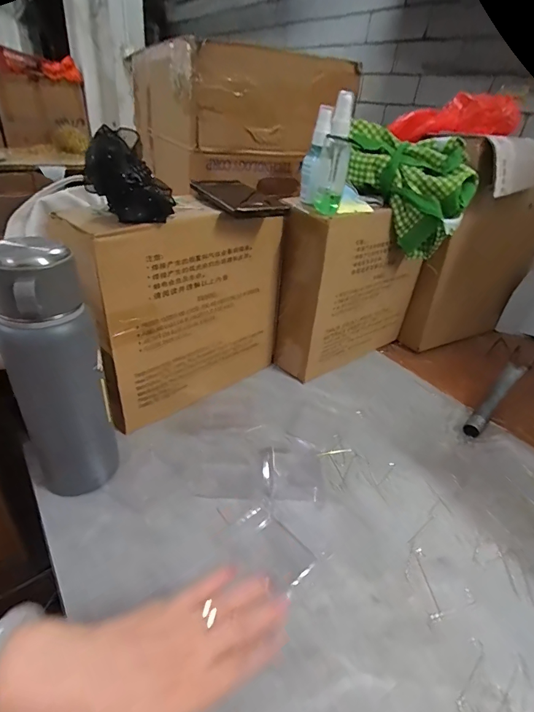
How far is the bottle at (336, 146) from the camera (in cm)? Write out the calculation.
Endpoints: (344, 90), (326, 216)
Physical size: about 16.3 cm
Apparent size = sqrt((344 - 326)^2 + (216 - 90)^2) = 127 px
Focal length: about 380 px
Distance = focal length * physical size / apparent size = 380 * 16.3 / 127 = 48.8 cm
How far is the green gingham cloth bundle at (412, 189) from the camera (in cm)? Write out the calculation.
Endpoints: (423, 140), (423, 260)
Physical size: about 18.5 cm
Apparent size = 260 - 140 = 120 px
Distance = focal length * physical size / apparent size = 380 * 18.5 / 120 = 58.6 cm
